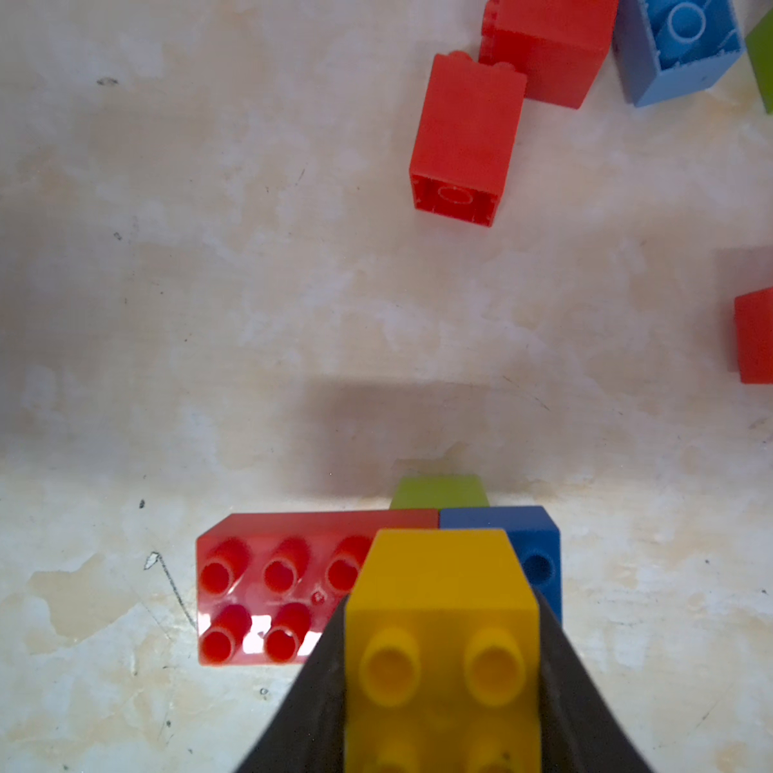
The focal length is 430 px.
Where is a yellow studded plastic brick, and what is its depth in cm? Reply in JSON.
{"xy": [443, 613], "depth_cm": 7.2}
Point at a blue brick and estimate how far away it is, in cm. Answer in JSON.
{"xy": [658, 78], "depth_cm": 15.3}
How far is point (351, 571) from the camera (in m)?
0.115
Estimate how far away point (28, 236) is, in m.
0.174
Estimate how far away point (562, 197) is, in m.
0.174
